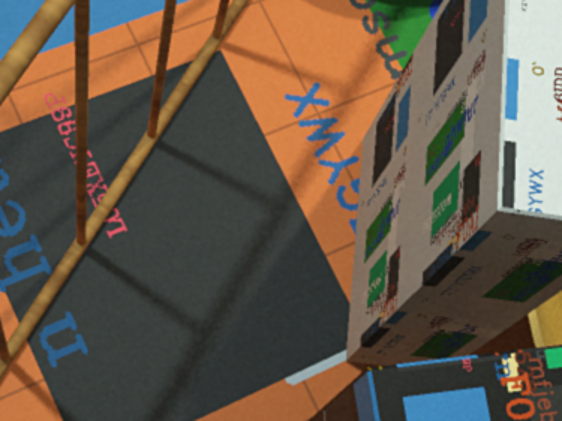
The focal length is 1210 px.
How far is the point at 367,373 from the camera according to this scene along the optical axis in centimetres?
26.5

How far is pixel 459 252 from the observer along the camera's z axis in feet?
1.03

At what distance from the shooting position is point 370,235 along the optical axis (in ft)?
1.41

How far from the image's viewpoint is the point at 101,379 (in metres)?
0.43

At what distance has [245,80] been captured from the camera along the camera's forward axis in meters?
0.47

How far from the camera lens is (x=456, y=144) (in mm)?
328

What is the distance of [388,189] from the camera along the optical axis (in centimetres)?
40.9

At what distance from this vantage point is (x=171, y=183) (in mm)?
455

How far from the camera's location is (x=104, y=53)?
1.534 ft

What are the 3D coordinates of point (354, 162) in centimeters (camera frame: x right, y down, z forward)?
(2.9, -1.9, 46.9)
